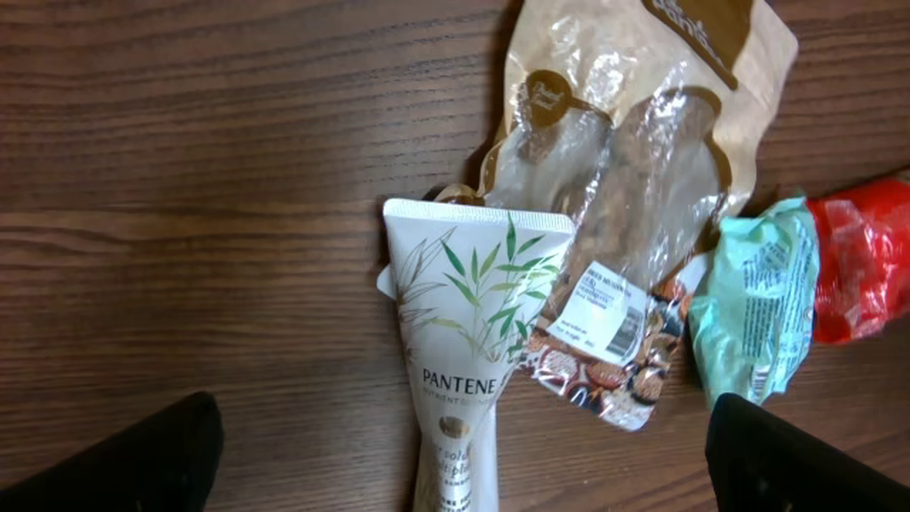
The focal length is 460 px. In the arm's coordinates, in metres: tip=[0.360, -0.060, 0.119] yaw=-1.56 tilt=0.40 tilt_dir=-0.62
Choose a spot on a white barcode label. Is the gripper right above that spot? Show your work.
White barcode label: at (599, 324)
Going straight down, the gripper lands at: (395, 299)
Offset right in the image ≈ 0.096 m
Offset up in the image ≈ -0.016 m
Image right, in the arm's axes = (cos(yaw), sin(yaw)) = (cos(-1.56), sin(-1.56)) = (0.011, -1.000)
Image up, in the arm's axes = (-sin(yaw), cos(yaw)) = (1.000, 0.011)
Move = offset right * image right + offset up * image up = 0.096 * (0.011, -1.000) + (-0.016) * (1.000, 0.011) = (-0.015, -0.096) m
New position = tip + move = (0.360, -0.060) + (-0.015, -0.096) = (0.345, -0.156) m
Distance to move = sqrt((-0.015)^2 + (-0.096)^2) = 0.097 m
Lined up (within 0.02 m)? 0.097 >= 0.02, so no
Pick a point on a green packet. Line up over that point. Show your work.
Green packet: at (750, 313)
Going straight down, the gripper lands at: (395, 299)
Offset right in the image ≈ 0.184 m
Offset up in the image ≈ -0.015 m
Image right, in the arm's axes = (cos(yaw), sin(yaw)) = (cos(-1.56), sin(-1.56)) = (0.011, -1.000)
Image up, in the arm's axes = (-sin(yaw), cos(yaw)) = (1.000, 0.011)
Move = offset right * image right + offset up * image up = 0.184 * (0.011, -1.000) + (-0.015) * (1.000, 0.011) = (-0.013, -0.184) m
New position = tip + move = (0.360, -0.060) + (-0.013, -0.184) = (0.347, -0.244) m
Distance to move = sqrt((-0.013)^2 + (-0.184)^2) = 0.184 m
Lined up already (within 0.02 m)? 0.184 >= 0.02, so no
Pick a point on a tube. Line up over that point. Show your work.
Tube: at (475, 255)
Going straight down, the gripper lands at: (395, 299)
Offset right in the image ≈ 0.032 m
Offset up in the image ≈ 0.020 m
Image right, in the arm's axes = (cos(yaw), sin(yaw)) = (cos(-1.56), sin(-1.56)) = (0.011, -1.000)
Image up, in the arm's axes = (-sin(yaw), cos(yaw)) = (1.000, 0.011)
Move = offset right * image right + offset up * image up = 0.032 * (0.011, -1.000) + 0.020 * (1.000, 0.011) = (0.020, -0.032) m
New position = tip + move = (0.360, -0.060) + (0.020, -0.032) = (0.380, -0.092) m
Distance to move = sqrt(0.020^2 + (-0.032)^2) = 0.038 m
Lined up already (within 0.02 m)? 0.038 >= 0.02, so no
